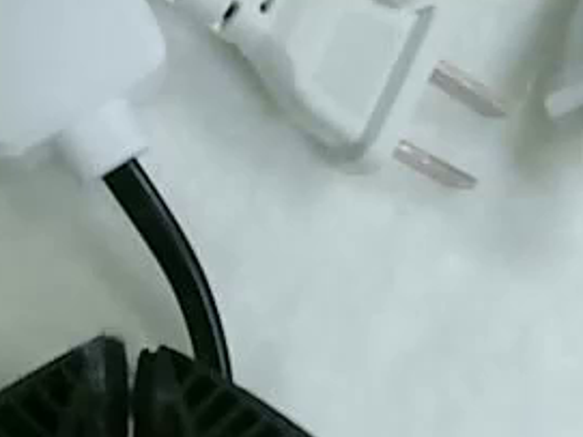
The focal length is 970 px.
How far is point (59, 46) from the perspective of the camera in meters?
0.120

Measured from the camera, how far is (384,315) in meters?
0.137

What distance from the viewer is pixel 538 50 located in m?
0.142

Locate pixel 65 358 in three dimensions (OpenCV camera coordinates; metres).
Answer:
(-0.028, 0.018, 0.120)

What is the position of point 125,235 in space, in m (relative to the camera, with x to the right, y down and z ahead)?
(-0.023, 0.002, 0.133)

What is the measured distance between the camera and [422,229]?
0.138 metres

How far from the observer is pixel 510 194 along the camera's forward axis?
14.0cm

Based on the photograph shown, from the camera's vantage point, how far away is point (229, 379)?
0.429 ft

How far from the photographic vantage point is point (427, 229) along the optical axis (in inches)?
5.44

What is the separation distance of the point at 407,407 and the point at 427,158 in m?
0.035

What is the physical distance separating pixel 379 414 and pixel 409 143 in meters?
0.038

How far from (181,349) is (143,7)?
0.046 metres

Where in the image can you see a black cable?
(179,257)

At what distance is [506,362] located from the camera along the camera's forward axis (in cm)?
13.8
